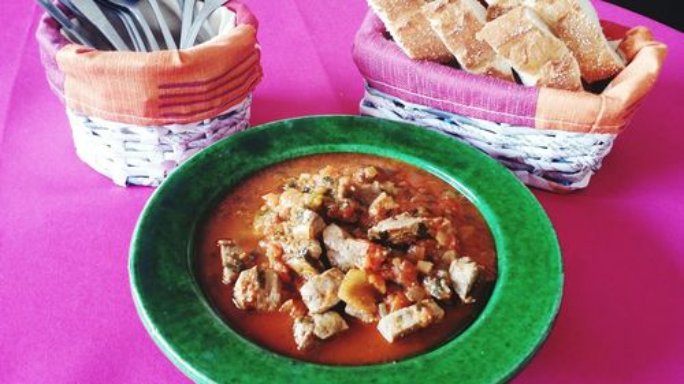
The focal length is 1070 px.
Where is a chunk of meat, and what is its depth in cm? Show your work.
Location: (409, 320)
Opposite edges: (378, 330), (441, 308)
Size in the image = √((441 − 378)² + (330 − 308)²) = 67 px
Actual size ≈ 4.0 cm
Depth = focal length × actual size / size in the image = 1070 × 4.0 / 67 = 63.9 cm
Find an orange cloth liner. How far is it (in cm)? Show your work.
Location: (162, 79)
Opposite edges: (66, 90), (260, 71)
Size in the image = √((260 − 66)² + (90 − 71)²) = 195 px
Actual size ≈ 13.1 cm
Depth = focal length × actual size / size in the image = 1070 × 13.1 / 195 = 71.9 cm
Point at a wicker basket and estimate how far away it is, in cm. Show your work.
Location: (509, 108)
Opposite edges: (367, 86), (624, 125)
Size in the image = √((624 − 367)² + (125 − 86)²) = 260 px
Actual size ≈ 18.4 cm
Depth = focal length × actual size / size in the image = 1070 × 18.4 / 260 = 75.7 cm
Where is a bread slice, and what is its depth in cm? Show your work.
Location: (532, 49)
Opposite edges: (494, 19), (580, 88)
Size in the image = √((580 − 494)² + (88 − 19)²) = 110 px
Actual size ≈ 7.7 cm
Depth = focal length × actual size / size in the image = 1070 × 7.7 / 110 = 74.9 cm
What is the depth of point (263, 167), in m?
0.750
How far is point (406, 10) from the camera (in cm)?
77.4
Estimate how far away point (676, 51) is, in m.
0.927
